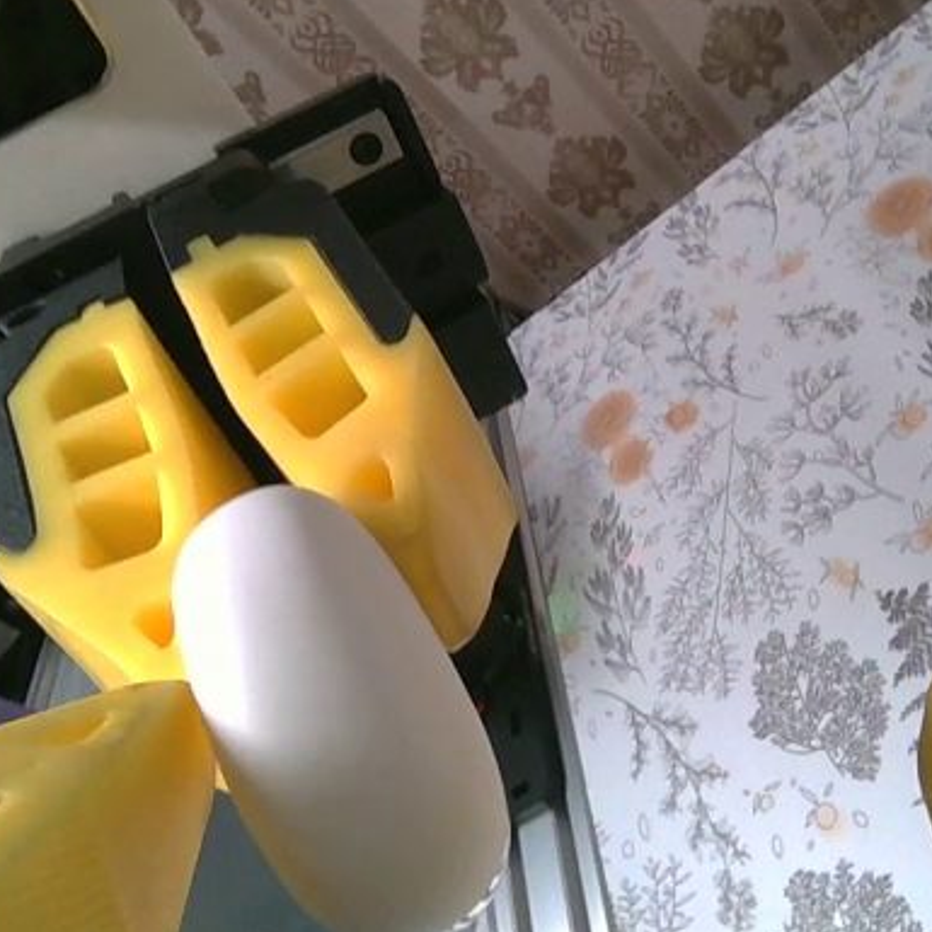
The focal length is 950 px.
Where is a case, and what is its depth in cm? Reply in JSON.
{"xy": [335, 712], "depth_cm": 7.9}
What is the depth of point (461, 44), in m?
0.638
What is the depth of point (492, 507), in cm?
12.3
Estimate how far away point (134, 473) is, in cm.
11.3
